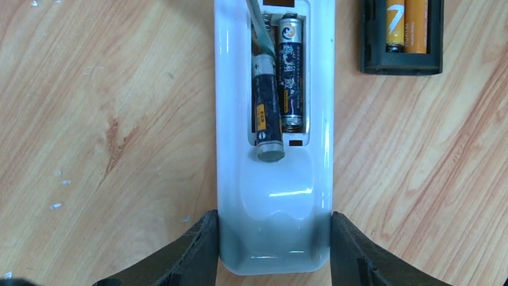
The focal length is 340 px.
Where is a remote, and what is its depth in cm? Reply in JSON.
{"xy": [275, 177], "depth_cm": 13.6}
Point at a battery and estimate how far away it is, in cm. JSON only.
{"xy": [266, 106], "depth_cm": 13.0}
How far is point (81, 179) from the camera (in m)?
0.144
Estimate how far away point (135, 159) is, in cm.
14.6
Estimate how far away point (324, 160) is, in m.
0.139
